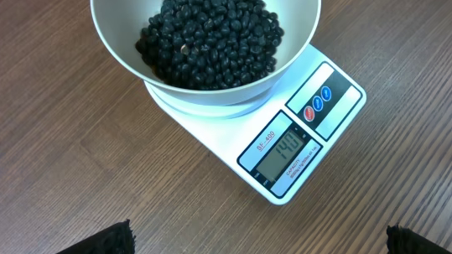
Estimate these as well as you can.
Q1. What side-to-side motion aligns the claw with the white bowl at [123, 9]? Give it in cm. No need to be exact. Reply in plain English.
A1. The left-right offset of the white bowl at [123, 9] with respect to the end effector is 12 centimetres to the left.

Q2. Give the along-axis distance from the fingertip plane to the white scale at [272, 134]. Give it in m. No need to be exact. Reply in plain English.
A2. In the gripper's forward direction, the gap from the tips to the white scale at [272, 134] measures 0.17 metres.

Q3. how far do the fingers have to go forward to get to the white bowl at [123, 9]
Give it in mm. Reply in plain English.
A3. Along the gripper's pointing direction, the white bowl at [123, 9] lies ahead of the fingertips by 175 millimetres.

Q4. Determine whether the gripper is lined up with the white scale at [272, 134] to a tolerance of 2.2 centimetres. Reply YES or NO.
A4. NO

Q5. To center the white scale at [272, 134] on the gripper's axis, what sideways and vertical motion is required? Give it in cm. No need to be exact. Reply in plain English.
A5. To center the white scale at [272, 134] on the tool axis, the gripper moves 1 centimetre to the right and 4 centimetres down.

